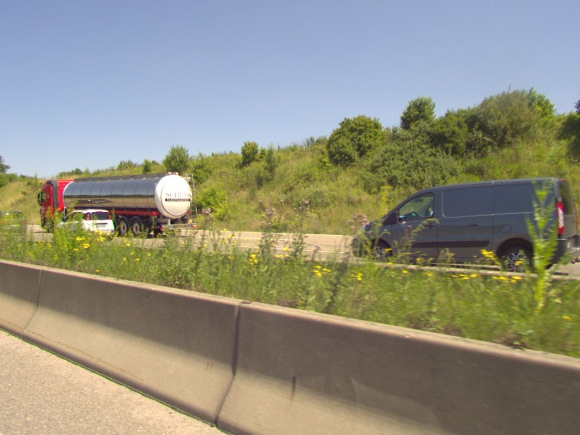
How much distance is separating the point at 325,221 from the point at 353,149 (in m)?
8.90

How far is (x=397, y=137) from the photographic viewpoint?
111 feet

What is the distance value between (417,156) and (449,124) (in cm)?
284

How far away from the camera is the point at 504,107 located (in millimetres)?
30694

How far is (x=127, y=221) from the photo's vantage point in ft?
83.1

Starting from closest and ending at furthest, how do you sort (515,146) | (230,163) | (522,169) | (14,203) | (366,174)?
(522,169)
(515,146)
(366,174)
(230,163)
(14,203)

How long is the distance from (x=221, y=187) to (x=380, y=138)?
49.7 feet

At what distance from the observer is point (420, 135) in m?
32.9

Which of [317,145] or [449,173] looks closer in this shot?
[449,173]

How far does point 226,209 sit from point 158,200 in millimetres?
15486

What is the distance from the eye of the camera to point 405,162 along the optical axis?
31.8m

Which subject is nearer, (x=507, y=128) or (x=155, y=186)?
(x=155, y=186)

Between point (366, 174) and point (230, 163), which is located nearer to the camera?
point (366, 174)

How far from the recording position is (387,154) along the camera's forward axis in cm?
3364

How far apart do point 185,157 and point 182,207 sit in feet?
101

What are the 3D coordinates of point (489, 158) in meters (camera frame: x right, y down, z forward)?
(12.25, -3.55, 28.64)

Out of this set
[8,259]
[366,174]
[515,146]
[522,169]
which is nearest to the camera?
[8,259]

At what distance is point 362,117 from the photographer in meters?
38.5

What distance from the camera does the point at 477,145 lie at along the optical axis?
2997 centimetres

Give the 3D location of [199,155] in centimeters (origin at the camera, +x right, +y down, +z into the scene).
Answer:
(-946, -627, 4759)

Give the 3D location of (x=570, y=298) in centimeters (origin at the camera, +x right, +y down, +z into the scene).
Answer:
(164, 46, 276)

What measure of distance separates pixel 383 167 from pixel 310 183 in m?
5.94

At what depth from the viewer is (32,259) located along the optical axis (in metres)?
7.05
